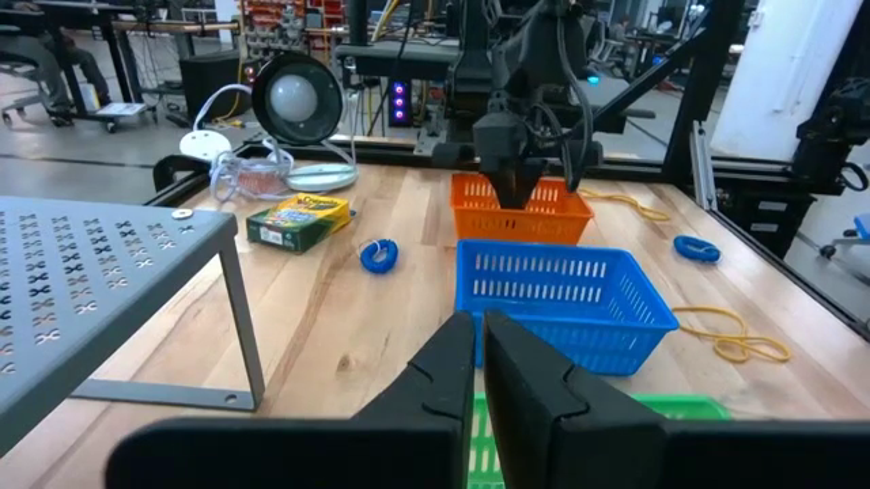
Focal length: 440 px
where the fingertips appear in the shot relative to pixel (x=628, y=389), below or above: above
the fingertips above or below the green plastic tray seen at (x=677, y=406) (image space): above
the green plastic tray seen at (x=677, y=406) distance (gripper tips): 7.4 inches
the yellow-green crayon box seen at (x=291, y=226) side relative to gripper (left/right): left
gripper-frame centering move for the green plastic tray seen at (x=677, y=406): 4.7 inches to the right and 4.2 inches down
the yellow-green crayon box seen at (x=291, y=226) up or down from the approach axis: down
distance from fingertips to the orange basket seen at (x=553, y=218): 14.7 inches
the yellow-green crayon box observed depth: 18.3 inches
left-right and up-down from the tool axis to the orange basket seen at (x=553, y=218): 4.3 inches to the right and 2.8 inches down
